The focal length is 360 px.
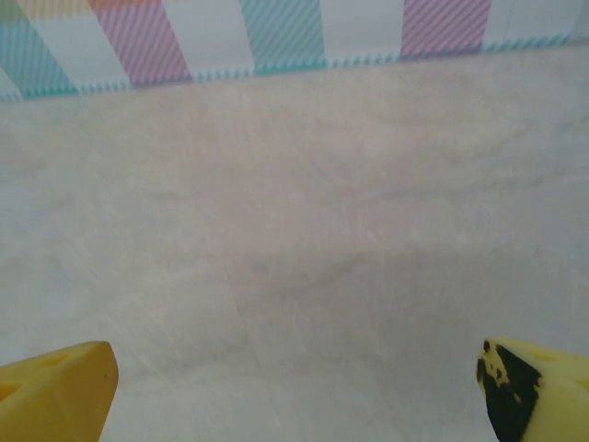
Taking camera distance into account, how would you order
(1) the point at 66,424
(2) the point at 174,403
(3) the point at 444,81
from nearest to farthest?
(1) the point at 66,424 < (2) the point at 174,403 < (3) the point at 444,81

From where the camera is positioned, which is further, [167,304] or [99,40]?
[99,40]

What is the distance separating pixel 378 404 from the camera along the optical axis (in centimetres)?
19.5

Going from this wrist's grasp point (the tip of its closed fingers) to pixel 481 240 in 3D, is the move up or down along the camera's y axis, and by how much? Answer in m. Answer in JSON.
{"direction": "up", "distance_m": 0.022}

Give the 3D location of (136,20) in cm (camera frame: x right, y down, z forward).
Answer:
(-18.0, -23.6, 41.9)

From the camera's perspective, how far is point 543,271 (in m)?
0.23

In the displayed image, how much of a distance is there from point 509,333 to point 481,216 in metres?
0.09

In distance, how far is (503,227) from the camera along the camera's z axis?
247mm

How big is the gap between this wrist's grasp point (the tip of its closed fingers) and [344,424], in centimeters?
12.6

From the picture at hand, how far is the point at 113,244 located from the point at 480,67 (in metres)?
0.38

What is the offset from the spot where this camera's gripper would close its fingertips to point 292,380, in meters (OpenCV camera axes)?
(0.000, 0.057, 0.117)

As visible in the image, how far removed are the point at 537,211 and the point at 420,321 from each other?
0.398ft

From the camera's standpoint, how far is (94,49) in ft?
1.48

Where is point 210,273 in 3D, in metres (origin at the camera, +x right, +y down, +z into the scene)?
(-0.058, 0.037, 0.264)

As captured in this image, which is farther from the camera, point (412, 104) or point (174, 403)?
point (412, 104)

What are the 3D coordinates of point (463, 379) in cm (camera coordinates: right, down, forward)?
(9.4, 8.6, 19.5)

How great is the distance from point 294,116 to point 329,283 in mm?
189

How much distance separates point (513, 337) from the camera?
0.668ft

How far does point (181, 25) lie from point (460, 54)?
0.32 metres

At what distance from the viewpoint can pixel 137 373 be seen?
227 mm

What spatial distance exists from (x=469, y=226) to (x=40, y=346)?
31.1cm

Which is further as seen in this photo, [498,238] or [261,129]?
[261,129]

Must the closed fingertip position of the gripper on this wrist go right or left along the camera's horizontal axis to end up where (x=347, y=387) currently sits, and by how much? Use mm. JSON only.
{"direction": "right", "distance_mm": 31}

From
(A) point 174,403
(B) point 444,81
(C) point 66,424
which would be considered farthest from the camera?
(B) point 444,81

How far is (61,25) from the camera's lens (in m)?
0.43

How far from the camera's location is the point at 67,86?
49.8 centimetres

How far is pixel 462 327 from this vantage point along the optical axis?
21.2cm
